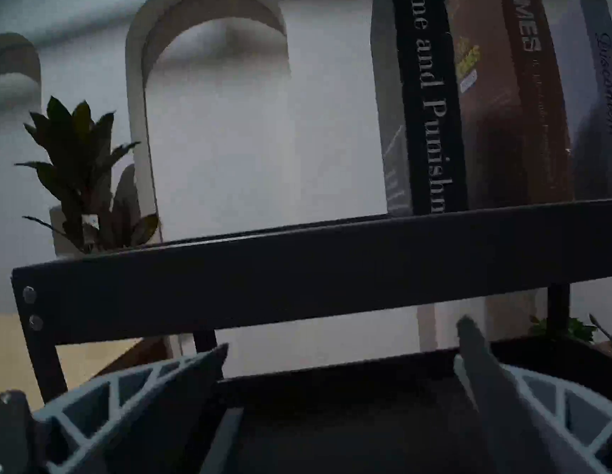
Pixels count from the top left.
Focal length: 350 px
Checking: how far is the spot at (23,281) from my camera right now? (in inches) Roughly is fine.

9

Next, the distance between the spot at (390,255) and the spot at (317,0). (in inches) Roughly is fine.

72

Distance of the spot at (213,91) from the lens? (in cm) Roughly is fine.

184

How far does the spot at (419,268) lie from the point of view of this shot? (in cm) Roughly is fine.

22

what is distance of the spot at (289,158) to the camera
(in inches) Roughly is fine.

73

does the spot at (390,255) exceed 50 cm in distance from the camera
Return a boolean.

False

